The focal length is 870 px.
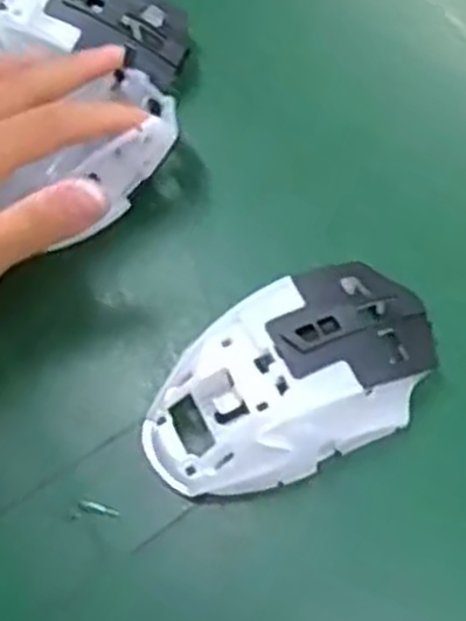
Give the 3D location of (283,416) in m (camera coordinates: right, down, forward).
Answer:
(0.018, 0.037, 0.308)

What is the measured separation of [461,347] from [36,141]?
183 mm

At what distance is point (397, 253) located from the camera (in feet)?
1.200

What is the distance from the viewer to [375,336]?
324 mm

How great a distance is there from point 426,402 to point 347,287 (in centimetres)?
5.4

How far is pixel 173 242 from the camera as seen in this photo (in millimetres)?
386

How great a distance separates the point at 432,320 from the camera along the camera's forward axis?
348 mm

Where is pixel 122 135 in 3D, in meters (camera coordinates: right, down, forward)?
(-0.044, -0.070, 0.352)

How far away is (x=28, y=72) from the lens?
351 millimetres

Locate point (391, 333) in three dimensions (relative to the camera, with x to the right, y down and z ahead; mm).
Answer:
(60, 9, 328)

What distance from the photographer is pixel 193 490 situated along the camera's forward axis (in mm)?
323

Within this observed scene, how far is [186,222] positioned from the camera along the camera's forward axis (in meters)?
0.390

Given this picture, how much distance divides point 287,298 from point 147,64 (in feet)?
0.468

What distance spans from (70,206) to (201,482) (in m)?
0.111

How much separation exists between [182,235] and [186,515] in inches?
4.88

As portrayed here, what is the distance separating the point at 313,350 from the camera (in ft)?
1.026

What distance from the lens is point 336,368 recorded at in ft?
1.027
